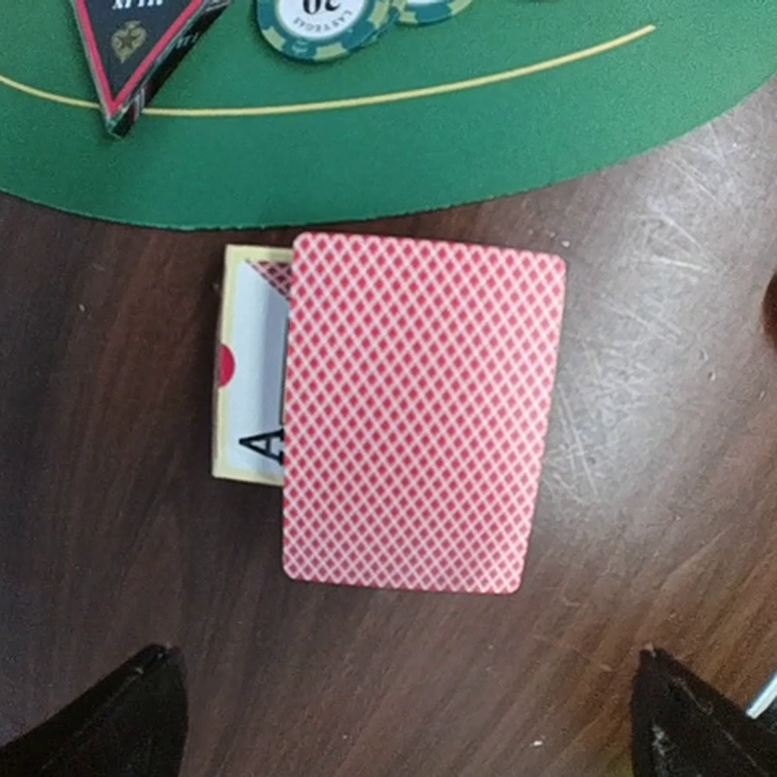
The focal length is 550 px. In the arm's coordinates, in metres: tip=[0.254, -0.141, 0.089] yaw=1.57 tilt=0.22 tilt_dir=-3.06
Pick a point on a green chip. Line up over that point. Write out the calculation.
Green chip: at (311, 31)
Spot straight below the gripper: (408, 572)
Offset right in the picture ≈ -0.028 m
Offset up in the picture ≈ 0.149 m
Picture right, in the arm's axes = (cos(yaw), sin(yaw)) = (cos(1.57), sin(1.57)) = (0.001, 1.000)
Picture up, in the arm's axes = (-sin(yaw), cos(yaw)) = (-1.000, 0.001)
Move = offset right × picture right + offset up × picture up = -0.028 × (0.001, 1.000) + 0.149 × (-1.000, 0.001) = (-0.149, -0.028) m
Goal = tip + move = (0.254, -0.141) + (-0.149, -0.028) = (0.105, -0.169) m
Length of the move = √((-0.149)² + (-0.028)²) = 0.152 m
Lined up before moving (within 0.02 m)? 0.152 ≥ 0.02, so no
